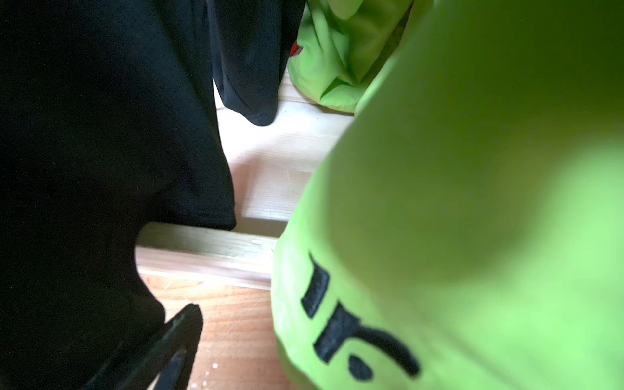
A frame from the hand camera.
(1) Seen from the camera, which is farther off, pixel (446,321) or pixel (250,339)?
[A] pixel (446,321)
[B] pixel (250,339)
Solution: [B]
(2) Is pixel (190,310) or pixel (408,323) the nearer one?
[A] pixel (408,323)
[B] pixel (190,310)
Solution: [A]
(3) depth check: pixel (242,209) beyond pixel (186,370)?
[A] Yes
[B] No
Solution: [A]
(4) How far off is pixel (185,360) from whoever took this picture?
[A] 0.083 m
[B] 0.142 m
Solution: [A]
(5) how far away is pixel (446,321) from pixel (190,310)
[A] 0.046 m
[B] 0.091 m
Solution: [B]
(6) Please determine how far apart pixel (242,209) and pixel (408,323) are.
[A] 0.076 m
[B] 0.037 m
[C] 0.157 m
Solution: [C]
